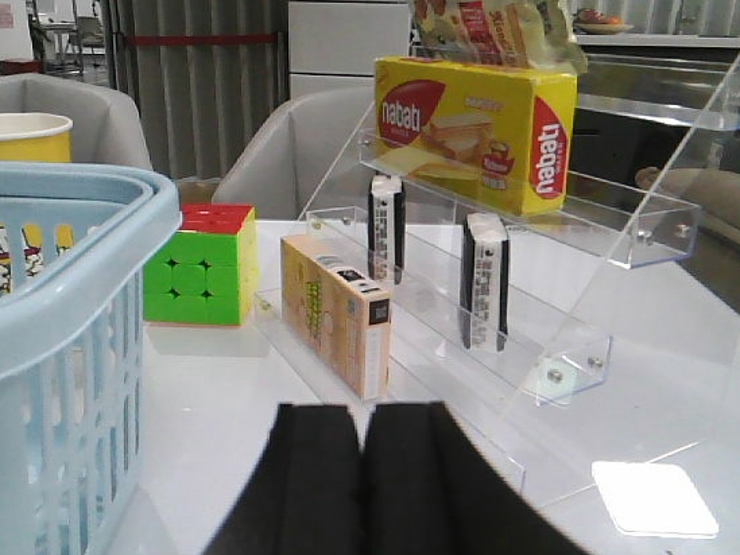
How far would I have to move to get from pixel (132, 283) to pixel (624, 481) in a straight line (inches)? A rough figure will do.
13 inches.
How far back from the lens is pixel (624, 481) (inches)? A rough figure will do.
17 inches.
How far back from the lens is pixel (233, 400) (inches)? A rough figure will do.
20 inches.
distance camera pixel (533, 547)
Give it in inches. A rough figure will do.
3 inches.
Can you tell me which is farther away, pixel (201, 228) or pixel (268, 283)?
Pixel (268, 283).
